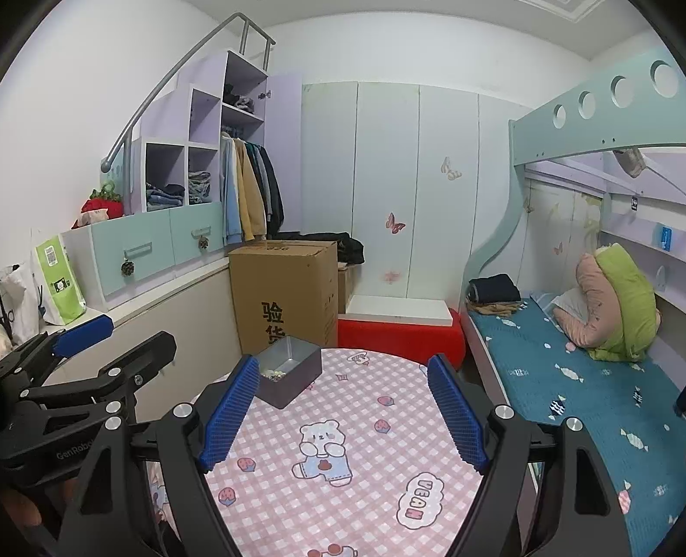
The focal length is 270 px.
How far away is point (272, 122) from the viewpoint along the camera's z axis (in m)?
1.513

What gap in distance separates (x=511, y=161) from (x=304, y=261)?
146.3cm

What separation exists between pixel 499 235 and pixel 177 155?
186.2 cm

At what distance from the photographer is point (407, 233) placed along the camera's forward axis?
1675 millimetres

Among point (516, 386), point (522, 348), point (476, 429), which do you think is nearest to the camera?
point (476, 429)

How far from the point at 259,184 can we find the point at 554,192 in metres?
1.926

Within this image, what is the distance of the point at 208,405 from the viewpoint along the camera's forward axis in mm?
78

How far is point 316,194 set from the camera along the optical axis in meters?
1.701

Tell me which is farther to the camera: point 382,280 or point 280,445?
point 382,280

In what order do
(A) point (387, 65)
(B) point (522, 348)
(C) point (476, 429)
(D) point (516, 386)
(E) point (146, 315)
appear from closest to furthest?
(C) point (476, 429) → (E) point (146, 315) → (D) point (516, 386) → (B) point (522, 348) → (A) point (387, 65)

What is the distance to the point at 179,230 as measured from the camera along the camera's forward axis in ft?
3.154

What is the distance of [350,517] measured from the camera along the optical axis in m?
0.240

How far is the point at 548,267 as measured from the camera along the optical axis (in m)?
1.507

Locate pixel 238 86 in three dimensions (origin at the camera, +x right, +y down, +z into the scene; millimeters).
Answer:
(-732, -1353, 1425)

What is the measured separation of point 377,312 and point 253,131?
1445 mm

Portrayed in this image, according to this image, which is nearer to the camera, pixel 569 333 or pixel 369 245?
pixel 569 333

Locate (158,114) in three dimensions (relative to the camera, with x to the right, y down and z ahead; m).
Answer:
(-0.885, -0.799, 0.876)

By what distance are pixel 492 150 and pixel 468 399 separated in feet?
5.989

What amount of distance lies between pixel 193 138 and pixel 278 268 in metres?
0.896

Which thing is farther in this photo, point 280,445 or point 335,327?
point 335,327

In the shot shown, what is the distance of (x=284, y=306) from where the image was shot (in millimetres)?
1160

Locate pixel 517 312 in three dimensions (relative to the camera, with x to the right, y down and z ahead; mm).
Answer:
(1092, 202, 1413)

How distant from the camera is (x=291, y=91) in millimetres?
1438
